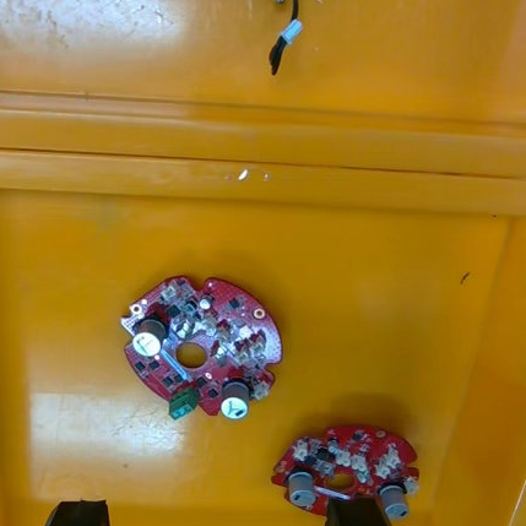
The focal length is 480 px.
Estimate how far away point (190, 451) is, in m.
0.32
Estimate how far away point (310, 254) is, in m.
0.27
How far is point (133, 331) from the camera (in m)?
0.28
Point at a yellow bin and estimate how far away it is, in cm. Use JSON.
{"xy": [399, 52], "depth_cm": 23.3}
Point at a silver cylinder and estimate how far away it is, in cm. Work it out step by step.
Position in the image: (301, 488)
Edge pixels: (302, 471), (302, 506)
Size in the image = 506 - 471 = 35 px
True size ≈ 2.2 cm
Distance from the camera = focal length * true size / size in the image = 480 * 2.2 / 35 = 30.2 cm
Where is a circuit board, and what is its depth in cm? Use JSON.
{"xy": [233, 336], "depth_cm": 27.2}
